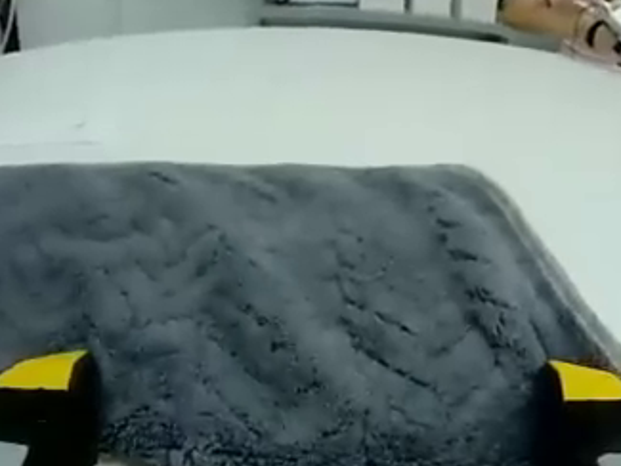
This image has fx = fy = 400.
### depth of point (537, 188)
Point (537, 188) sits about 23.7 cm away.

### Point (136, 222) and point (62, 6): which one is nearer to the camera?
Point (136, 222) is nearer the lens.

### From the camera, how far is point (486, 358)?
I'd estimate 11.8 cm.

